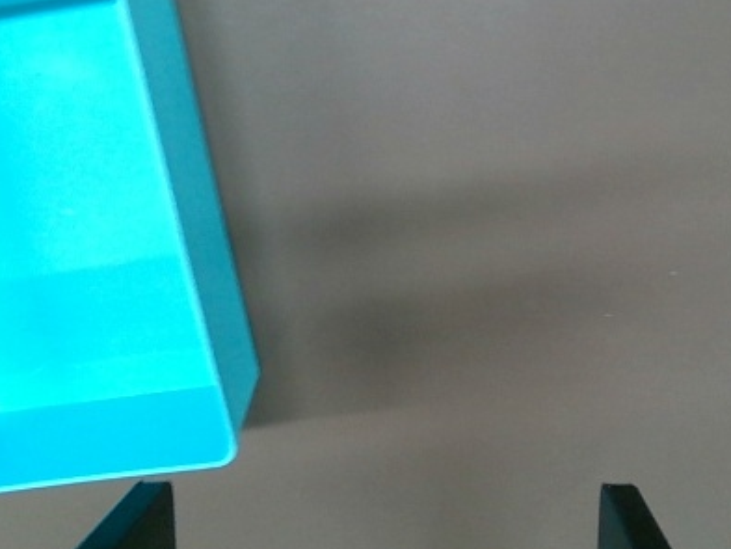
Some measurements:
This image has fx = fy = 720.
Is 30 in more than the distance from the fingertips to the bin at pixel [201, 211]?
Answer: Yes
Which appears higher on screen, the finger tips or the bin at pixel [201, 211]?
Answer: The bin at pixel [201, 211]
